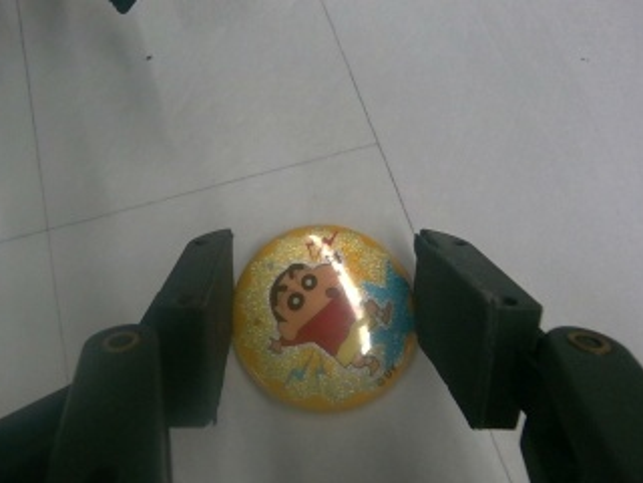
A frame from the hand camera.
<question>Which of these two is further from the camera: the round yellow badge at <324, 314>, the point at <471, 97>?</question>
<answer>the point at <471, 97></answer>
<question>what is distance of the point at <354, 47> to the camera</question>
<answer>5.2 inches</answer>
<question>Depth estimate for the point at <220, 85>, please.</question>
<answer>5.0 inches</answer>
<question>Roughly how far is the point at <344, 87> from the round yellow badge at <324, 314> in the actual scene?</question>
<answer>2.7 inches</answer>
